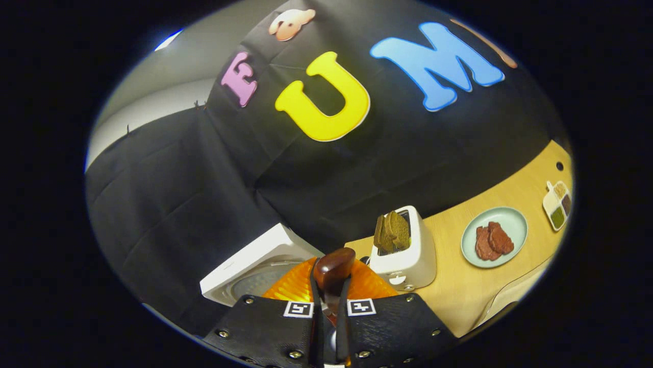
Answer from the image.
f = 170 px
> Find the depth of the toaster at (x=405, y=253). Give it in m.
0.287
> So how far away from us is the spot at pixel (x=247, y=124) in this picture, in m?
0.601
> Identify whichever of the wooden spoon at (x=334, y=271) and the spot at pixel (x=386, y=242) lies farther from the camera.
spot at pixel (x=386, y=242)
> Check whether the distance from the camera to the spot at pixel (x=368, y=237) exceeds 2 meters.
No.
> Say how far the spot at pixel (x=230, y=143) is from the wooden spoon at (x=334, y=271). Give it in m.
0.841
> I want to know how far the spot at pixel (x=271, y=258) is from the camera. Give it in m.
0.168
